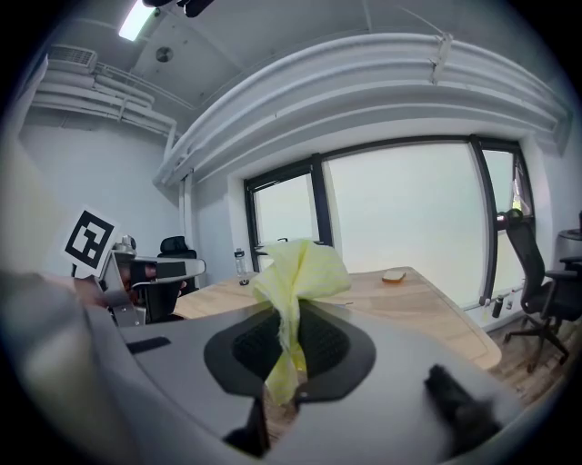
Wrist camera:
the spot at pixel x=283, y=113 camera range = 3 ft
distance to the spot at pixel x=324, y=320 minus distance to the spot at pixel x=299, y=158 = -4 ft
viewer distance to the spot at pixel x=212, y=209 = 5 ft
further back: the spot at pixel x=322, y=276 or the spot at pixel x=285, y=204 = the spot at pixel x=285, y=204
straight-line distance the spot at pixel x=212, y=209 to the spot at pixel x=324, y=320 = 6 ft
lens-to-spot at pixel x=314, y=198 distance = 4 ft
